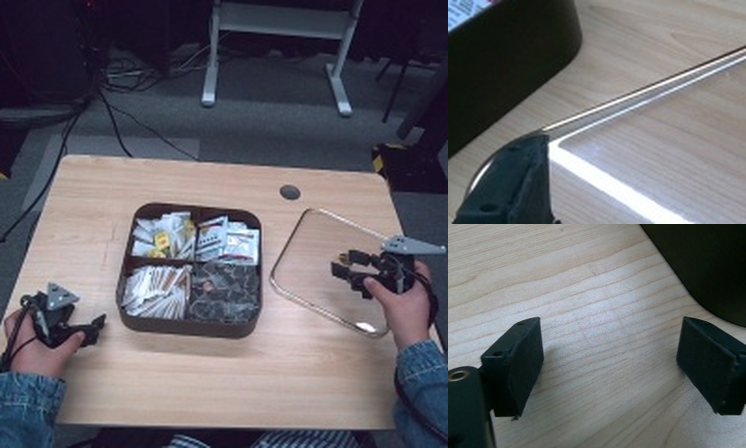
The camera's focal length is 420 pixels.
In three-dimensional space, how far apart are the surface at (670, 172) and the surface at (569, 141)?

60 mm

Need the closer of the surface at (661, 199) and the surface at (674, 92) to the camera.

the surface at (661, 199)

Give me the direct distance from the surface at (661, 199) to the surface at (716, 153).

38 mm

nearer the camera? the surface at (649, 28) or the surface at (716, 153)

the surface at (716, 153)

